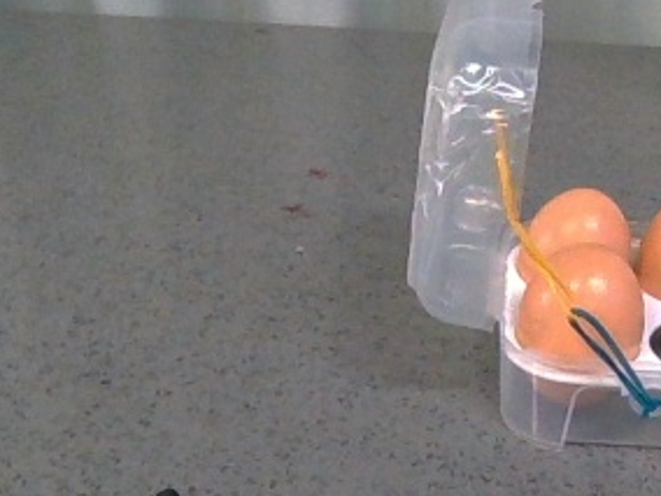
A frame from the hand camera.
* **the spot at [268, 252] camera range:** 437 mm
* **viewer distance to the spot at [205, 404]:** 337 mm
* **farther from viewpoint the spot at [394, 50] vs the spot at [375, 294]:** the spot at [394, 50]
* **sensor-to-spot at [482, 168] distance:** 269 mm
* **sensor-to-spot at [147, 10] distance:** 800 mm
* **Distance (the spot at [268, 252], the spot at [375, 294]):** 63 mm
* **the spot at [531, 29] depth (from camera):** 259 mm
